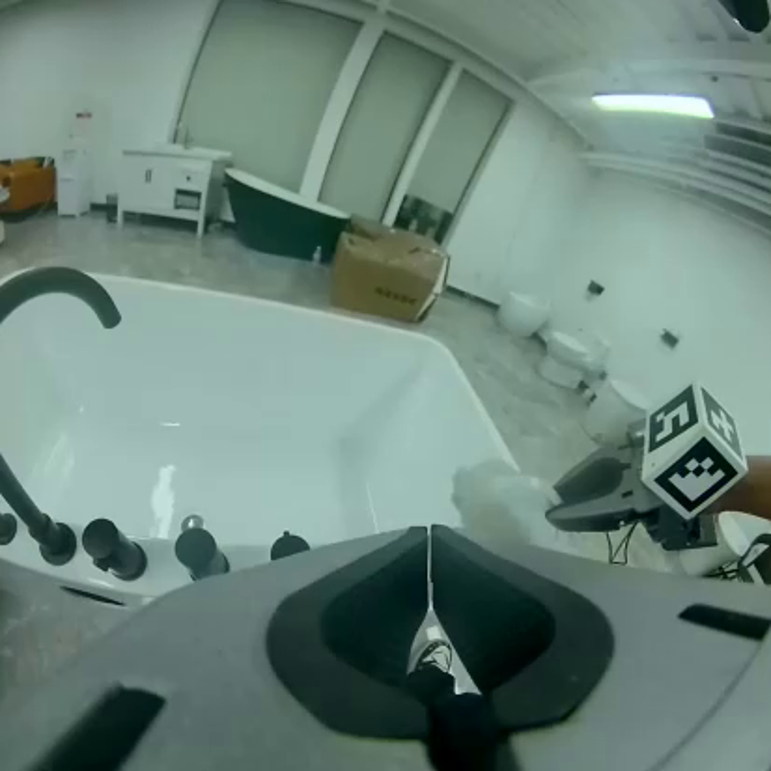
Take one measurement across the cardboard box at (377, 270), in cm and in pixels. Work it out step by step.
Real size ≈ 87.9 cm
Endpoints: (334, 259), (443, 287)
Apparent size = √((443 − 334)² + (287 − 259)²) = 113 px
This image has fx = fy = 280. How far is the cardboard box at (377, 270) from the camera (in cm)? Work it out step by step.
Distance from the camera = focal length × real size ÷ apparent size = 280 × 87.9 ÷ 113 = 217.8 cm
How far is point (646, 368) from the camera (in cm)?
240.9
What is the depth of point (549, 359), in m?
2.74
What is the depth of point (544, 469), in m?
1.62
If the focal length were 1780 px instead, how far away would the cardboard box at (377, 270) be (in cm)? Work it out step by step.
Distance from the camera = focal length × real size ÷ apparent size = 1780 × 87.9 ÷ 113 = 1384.6 cm
